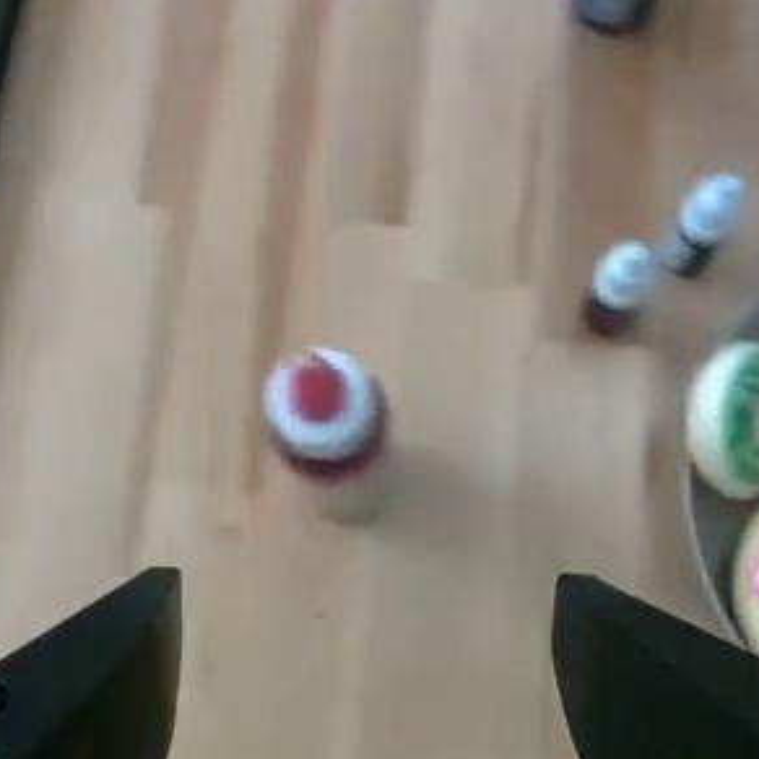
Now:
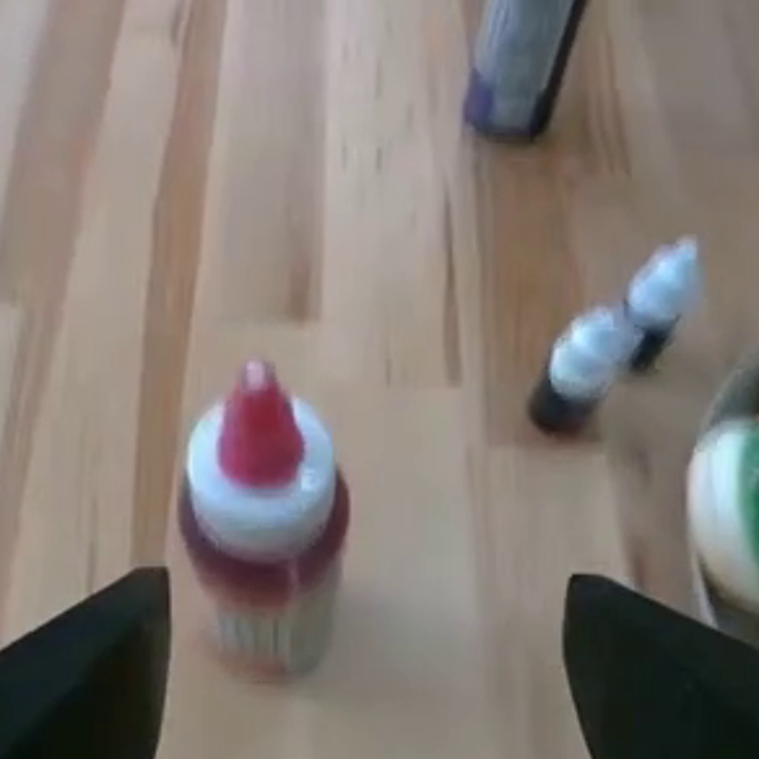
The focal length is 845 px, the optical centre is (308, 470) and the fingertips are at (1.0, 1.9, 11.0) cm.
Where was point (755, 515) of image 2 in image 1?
[734, 430]
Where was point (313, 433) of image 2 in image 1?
[357, 385]
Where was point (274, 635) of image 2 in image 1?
[338, 500]
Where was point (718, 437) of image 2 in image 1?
[720, 359]
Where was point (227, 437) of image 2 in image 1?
[294, 390]
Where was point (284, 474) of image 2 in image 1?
[334, 414]
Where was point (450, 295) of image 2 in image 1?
[528, 196]
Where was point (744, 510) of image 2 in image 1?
[726, 425]
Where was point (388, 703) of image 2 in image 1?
[439, 543]
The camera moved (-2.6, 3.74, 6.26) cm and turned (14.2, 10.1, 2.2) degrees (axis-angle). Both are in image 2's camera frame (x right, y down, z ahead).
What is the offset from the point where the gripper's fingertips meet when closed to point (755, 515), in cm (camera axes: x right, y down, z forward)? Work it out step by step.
In image 1: (734, 430)
Lens distortion: small
With the camera's turn undone = (734, 430) rotated by (-14.2, -10.1, -2.2) degrees = (568, 625)
Shift in x = 568 - 755 = -187 px
Pixels from centre = 568 - 308 = 260 px
Depth = (focal length · move right - pixels from centre · move ahead) / shift = (845 · (-2.6) - 260 · 6.26) / (-187) = (-2197 - 1627.6) / (-187) = -3824.6 / (-187) = 20.5 cm
Right of the camera = (x - centre x) · depth / focal length = (755 - 308) · 20.5 / 845 = 10.8 cm
Down from the camera = (y - centre y) · depth / focal length = (515 - 470) · 20.5 / 845 = 1.1 cm
From the fingertips = (right, down, depth) - fingertips = (10.8, 1.1, 20.5) - (1.0, 1.9, 11.0) = (9.8, -0.8, 9.5) cm
Would closing now pinch that exact spot? no
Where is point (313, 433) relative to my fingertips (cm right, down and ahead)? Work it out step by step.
In image 1: (357, 385)
Lens distortion: small
With the camera's turn undone = (357, 385) rotated by (-14.2, -10.1, -2.2) degrees = (207, 597)
Shift in y = 597 - 433 = 164 px
Pixels from centre = 597 - 470 = 127 px
Depth = (focal length · move down - pixels from centre · move ahead) / shift = (845 · 3.74 - 127 · 6.26) / 164 = (3160.3 - 795.02) / 164 = 2365.28 / 164 = 14.4 cm
Right of the camera = (x - centre x) · depth / focal length = (313 - 308) · 14.4 / 845 = 0.1 cm
Down from the camera = (y - centre y) · depth / focal length = (433 - 470) · 14.4 / 845 = -0.6 cm
From the fingertips = (right, down, depth) - fingertips = (0.1, -0.6, 14.4) - (1.0, 1.9, 11.0) = (-0.9, -2.5, 3.4) cm
Would closing now pinch that exact spot? no
